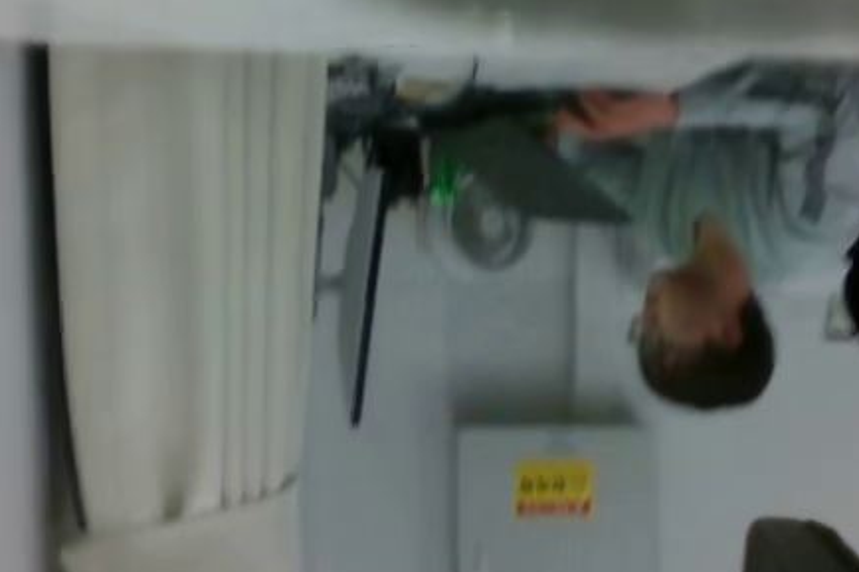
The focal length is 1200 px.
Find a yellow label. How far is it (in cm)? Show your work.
Location: (553, 487)
Edge pixels: (515, 487), (592, 487)
Span in the image = 592 - 515 = 77 px
Real span: about 23.1 cm
Distance = focal length * real span / span in the image = 1200 * 23.1 / 77 = 360.0 cm
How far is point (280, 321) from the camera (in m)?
0.872
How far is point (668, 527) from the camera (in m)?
3.627
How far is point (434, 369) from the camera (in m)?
3.606
